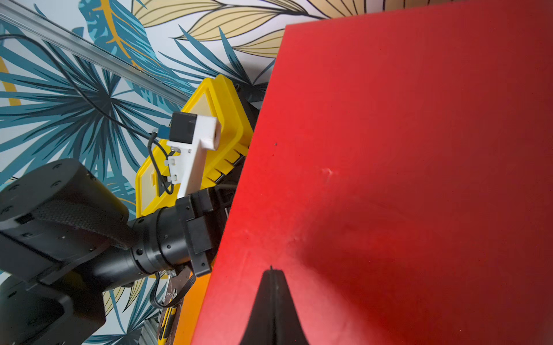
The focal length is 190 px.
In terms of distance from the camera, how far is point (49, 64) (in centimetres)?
45.2

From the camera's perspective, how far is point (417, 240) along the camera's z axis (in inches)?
3.47

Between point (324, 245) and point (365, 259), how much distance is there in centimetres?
2.0

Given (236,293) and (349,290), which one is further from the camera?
(236,293)

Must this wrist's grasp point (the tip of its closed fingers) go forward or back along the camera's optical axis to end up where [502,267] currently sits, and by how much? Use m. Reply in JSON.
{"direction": "back", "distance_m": 0.020}

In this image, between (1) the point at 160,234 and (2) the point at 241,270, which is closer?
(2) the point at 241,270

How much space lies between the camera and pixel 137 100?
0.593m

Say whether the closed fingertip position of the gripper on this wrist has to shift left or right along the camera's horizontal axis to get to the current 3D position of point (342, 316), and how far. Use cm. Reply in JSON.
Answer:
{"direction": "right", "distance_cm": 3.2}

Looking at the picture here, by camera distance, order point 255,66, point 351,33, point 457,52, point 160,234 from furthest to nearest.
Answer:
point 255,66 > point 160,234 > point 351,33 > point 457,52

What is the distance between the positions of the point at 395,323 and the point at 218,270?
0.096 meters

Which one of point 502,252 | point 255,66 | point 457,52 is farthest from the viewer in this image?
point 255,66

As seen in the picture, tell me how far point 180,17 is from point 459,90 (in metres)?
0.404

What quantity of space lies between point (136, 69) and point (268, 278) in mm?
687

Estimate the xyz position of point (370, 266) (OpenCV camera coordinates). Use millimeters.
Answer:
(47, 43, 92)

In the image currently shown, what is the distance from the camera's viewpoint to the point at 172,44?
0.410 metres

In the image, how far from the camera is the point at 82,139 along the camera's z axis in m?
0.506

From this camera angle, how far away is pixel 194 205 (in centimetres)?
16.8

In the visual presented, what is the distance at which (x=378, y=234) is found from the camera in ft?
0.311

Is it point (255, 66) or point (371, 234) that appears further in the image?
point (255, 66)

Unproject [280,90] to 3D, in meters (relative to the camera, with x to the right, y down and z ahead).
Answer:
(0.007, -0.057, 0.149)

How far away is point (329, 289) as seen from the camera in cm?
9.6

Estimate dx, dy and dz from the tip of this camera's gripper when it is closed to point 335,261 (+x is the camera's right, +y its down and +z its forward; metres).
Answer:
(0.032, -0.007, 0.004)

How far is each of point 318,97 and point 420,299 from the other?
0.375 ft

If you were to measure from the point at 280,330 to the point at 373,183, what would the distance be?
0.077 meters

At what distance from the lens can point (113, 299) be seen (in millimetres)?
593

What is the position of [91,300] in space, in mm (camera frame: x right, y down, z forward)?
(-161, 109, 173)

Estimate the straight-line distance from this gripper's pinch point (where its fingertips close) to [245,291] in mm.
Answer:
27
